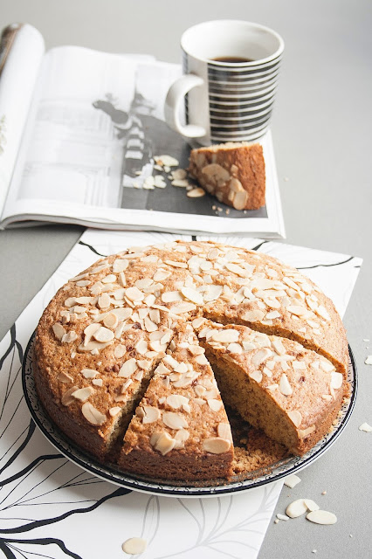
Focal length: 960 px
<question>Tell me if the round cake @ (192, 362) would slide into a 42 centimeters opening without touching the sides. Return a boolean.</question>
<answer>true</answer>
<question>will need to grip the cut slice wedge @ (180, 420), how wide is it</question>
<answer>Looks like 6 centimeters.</answer>
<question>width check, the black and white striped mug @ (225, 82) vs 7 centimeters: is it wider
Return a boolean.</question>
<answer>true</answer>
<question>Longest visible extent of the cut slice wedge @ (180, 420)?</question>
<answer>It's about 10 centimeters long.</answer>
